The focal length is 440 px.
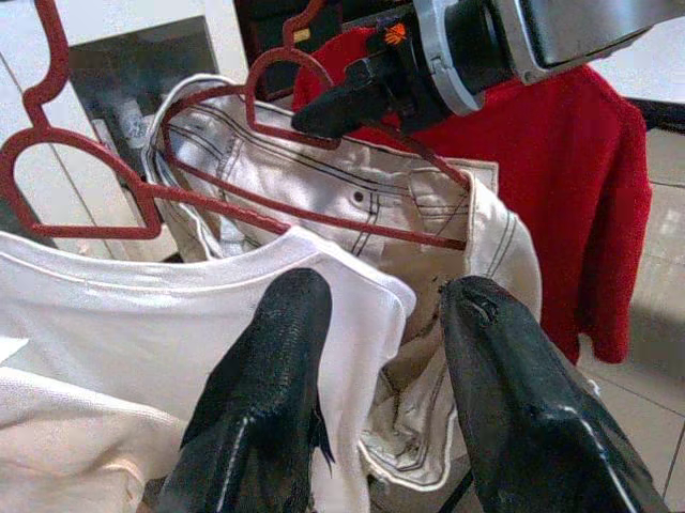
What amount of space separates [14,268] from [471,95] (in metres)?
0.264

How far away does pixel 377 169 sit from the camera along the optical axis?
318 mm

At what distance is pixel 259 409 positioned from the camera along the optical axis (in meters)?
0.059

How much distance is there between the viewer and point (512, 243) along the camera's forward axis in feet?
0.885

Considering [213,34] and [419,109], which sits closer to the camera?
[419,109]

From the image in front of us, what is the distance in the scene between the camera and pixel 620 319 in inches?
17.98

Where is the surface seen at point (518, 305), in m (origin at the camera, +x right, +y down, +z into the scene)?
(0.032, 0.009, 0.080)

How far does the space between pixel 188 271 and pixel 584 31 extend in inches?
8.30

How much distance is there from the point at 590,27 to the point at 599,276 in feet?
1.138

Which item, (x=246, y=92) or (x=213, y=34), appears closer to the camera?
(x=246, y=92)

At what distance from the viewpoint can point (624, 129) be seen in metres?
0.385

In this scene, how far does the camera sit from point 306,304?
83 millimetres

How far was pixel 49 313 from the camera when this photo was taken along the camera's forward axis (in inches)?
9.92

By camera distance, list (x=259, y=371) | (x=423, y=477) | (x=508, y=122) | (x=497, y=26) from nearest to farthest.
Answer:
(x=259, y=371), (x=497, y=26), (x=423, y=477), (x=508, y=122)

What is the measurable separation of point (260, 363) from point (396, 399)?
0.912 ft

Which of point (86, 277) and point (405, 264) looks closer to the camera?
point (86, 277)

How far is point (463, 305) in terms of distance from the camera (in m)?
0.084

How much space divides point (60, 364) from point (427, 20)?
0.290m

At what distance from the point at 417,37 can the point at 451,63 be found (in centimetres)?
2.1

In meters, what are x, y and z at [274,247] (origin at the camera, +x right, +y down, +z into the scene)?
(-0.036, -0.004, 0.217)

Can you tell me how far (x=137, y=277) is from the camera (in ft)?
0.752

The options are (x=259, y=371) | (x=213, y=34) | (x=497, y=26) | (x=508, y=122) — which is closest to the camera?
(x=259, y=371)

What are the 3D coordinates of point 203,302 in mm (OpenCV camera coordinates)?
(-77, 26, 234)
